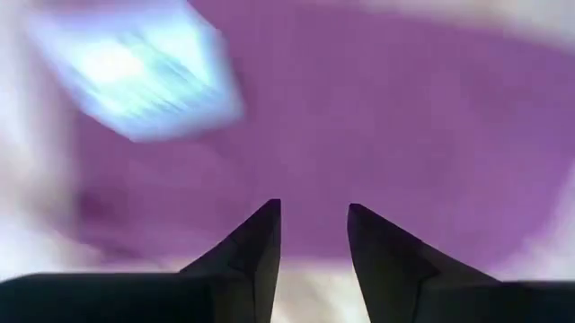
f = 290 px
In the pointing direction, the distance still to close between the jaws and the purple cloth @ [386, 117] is 3.5 cm.
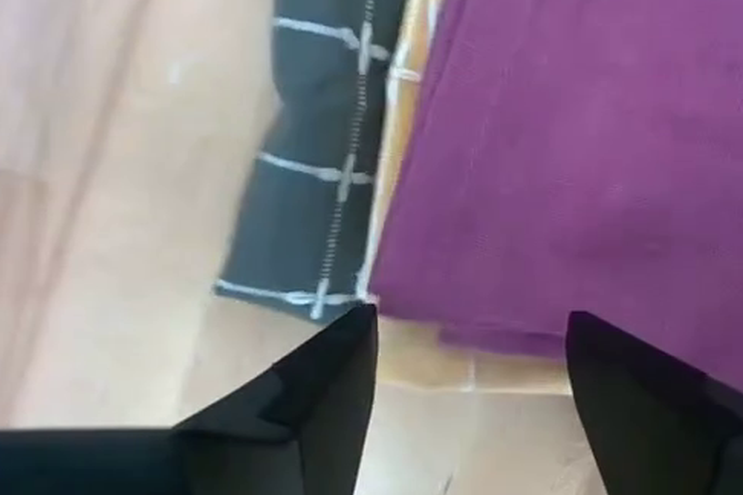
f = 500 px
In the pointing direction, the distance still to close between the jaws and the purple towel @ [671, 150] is 4.5 cm.
